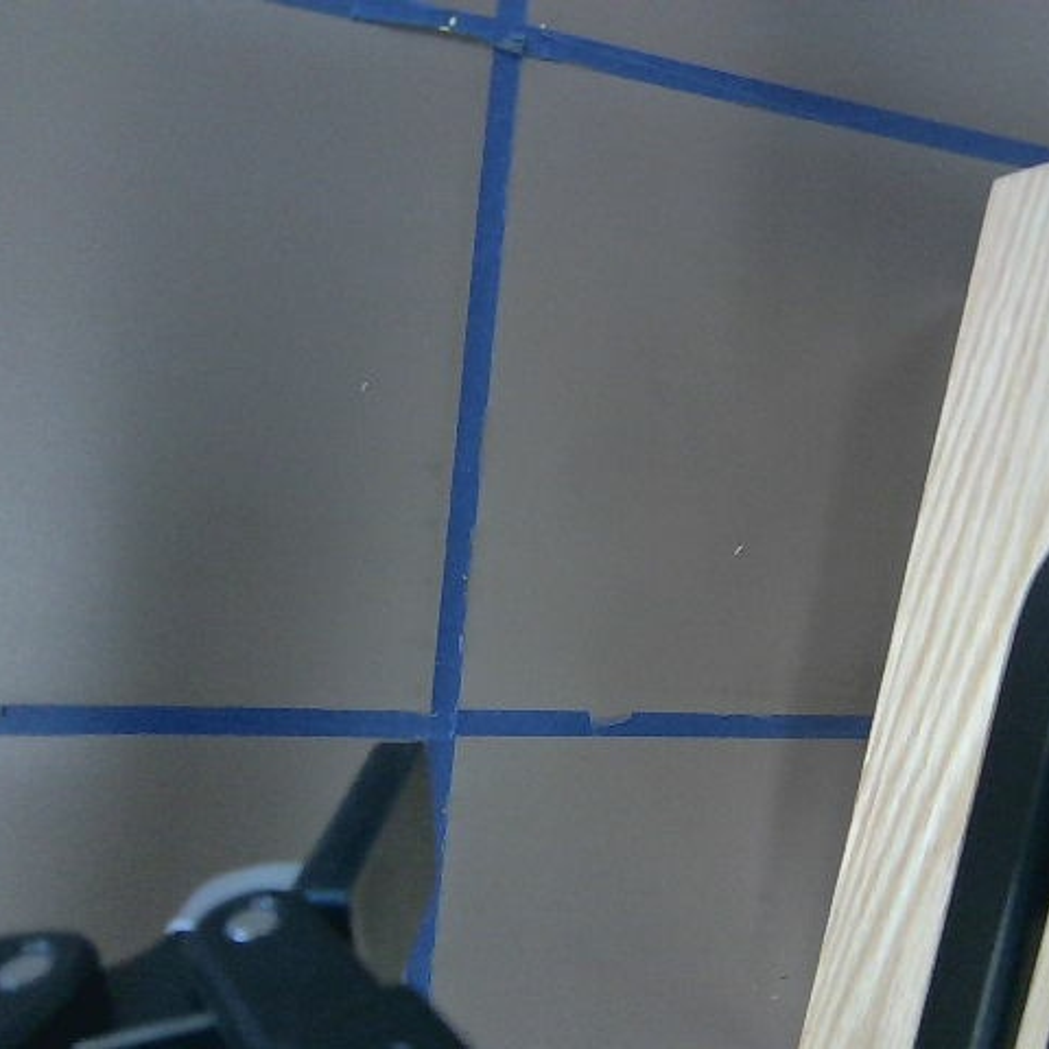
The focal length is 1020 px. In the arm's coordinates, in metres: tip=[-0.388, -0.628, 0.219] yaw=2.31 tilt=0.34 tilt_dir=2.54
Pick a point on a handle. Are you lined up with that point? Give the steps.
Handle: at (1039, 722)
Spot straight below the gripper: (512, 558)
Error right in the image ≈ 0.030 m
Error up in the image ≈ 0.014 m (measured in the arm's xy plane; from this camera angle, the point appears below the landing spot)
Image right, in the arm's axes = (cos(yaw), sin(yaw)) = (cos(2.31), sin(2.31)) = (-0.674, 0.739)
Image up, in the arm's axes = (-sin(yaw), cos(yaw)) = (-0.739, -0.674)
Move = error right × image right + error up × image up = 0.030 × (-0.674, 0.739) + 0.014 × (-0.739, -0.674) = (-0.031, 0.013) m
Target = tip + move = (-0.388, -0.628) + (-0.031, 0.013) = (-0.419, -0.615) m
Length of the move = √((-0.031)² + 0.013²) = 0.034 m
Lined up (within 0.02 m)? 0.034 ≥ 0.02, so no
